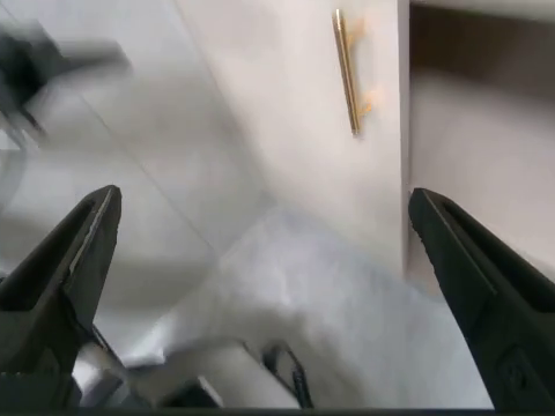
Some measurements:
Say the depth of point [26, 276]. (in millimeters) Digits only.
76
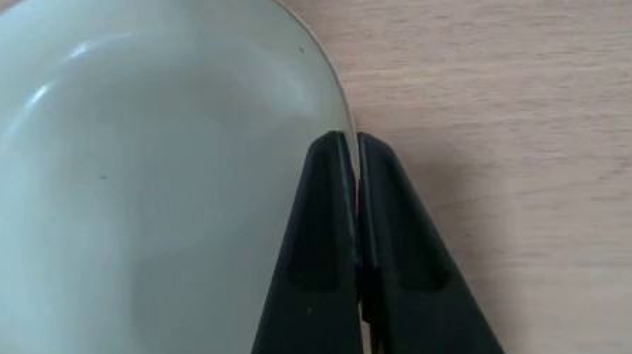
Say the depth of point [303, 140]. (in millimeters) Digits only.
143
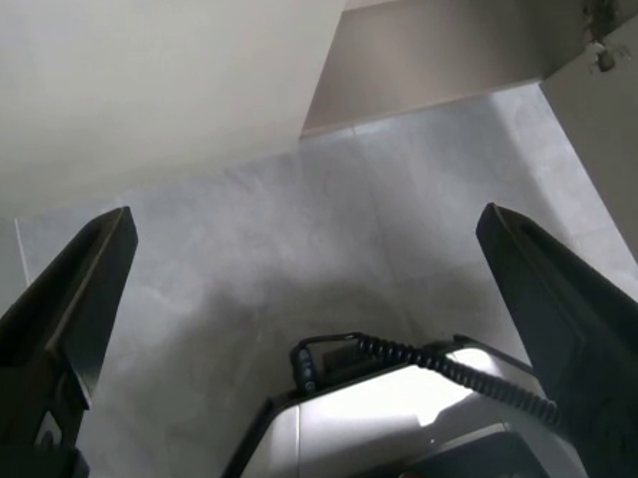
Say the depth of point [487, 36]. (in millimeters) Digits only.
696
